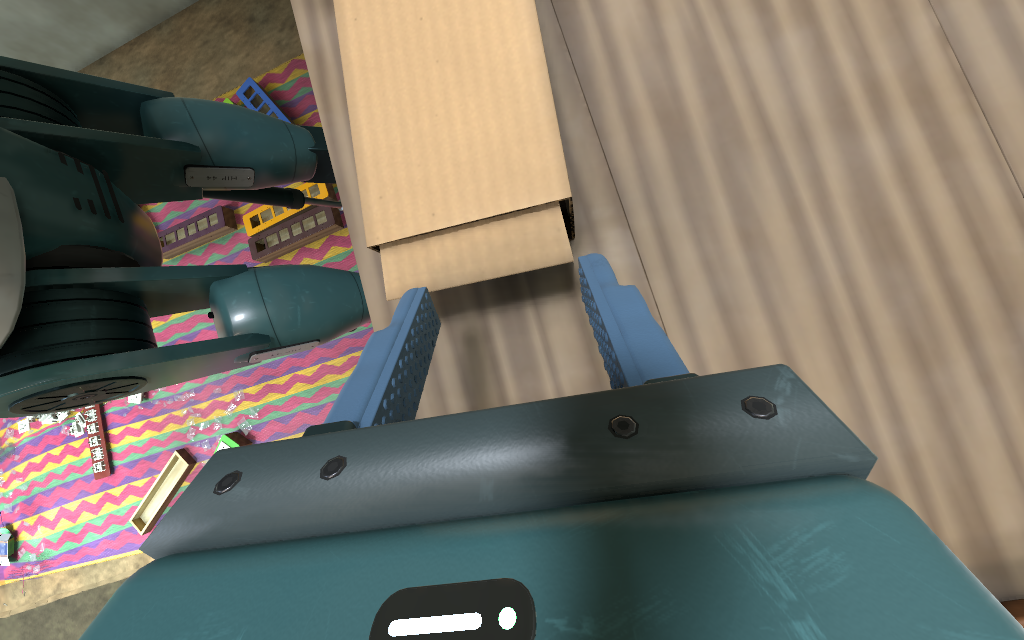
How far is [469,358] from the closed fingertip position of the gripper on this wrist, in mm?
84

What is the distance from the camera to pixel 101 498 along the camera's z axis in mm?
1338

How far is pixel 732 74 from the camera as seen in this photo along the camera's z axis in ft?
0.662

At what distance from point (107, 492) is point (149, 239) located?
1.595 meters

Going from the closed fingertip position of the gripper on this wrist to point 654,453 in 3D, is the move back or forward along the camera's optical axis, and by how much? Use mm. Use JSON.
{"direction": "back", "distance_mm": 99}

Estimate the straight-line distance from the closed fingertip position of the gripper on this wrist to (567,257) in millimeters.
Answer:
32

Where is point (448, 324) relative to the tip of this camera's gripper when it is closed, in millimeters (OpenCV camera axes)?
(-37, 15, 76)

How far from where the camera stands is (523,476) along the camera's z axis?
5.5cm

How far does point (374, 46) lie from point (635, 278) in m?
0.178

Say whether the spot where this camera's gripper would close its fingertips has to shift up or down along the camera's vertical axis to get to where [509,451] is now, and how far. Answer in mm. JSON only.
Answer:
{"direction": "down", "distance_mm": 33}

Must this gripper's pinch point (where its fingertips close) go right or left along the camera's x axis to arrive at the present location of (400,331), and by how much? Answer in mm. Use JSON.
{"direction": "left", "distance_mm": 35}

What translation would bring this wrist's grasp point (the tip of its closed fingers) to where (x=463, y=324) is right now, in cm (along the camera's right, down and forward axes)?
(-2.8, 1.5, 7.4)

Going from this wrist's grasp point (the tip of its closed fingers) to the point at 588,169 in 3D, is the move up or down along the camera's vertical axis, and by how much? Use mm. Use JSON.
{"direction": "up", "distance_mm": 78}

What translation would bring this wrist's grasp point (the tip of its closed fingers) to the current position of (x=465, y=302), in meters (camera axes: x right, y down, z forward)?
(-0.026, 0.001, 0.075)

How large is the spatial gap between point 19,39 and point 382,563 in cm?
245.3

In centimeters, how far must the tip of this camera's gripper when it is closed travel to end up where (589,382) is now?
8.8

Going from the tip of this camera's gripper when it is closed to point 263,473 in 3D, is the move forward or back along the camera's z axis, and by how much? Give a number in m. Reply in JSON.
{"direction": "back", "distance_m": 0.086}

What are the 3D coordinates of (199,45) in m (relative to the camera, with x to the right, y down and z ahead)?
(-1.177, -1.034, 1.361)

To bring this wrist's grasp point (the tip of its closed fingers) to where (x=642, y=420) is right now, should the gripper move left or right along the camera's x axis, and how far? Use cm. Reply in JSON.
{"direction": "right", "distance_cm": 2.4}

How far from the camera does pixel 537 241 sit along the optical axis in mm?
160
